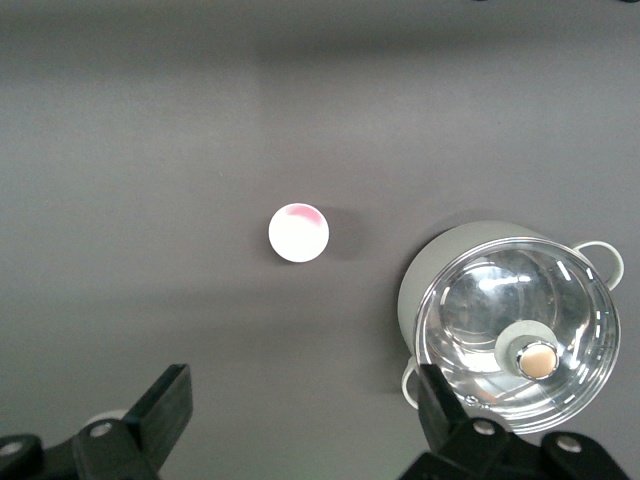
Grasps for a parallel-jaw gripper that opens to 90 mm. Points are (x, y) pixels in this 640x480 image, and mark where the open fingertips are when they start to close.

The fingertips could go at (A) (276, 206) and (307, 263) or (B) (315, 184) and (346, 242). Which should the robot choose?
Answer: A

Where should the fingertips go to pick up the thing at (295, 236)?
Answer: [[292, 262], [295, 198]]

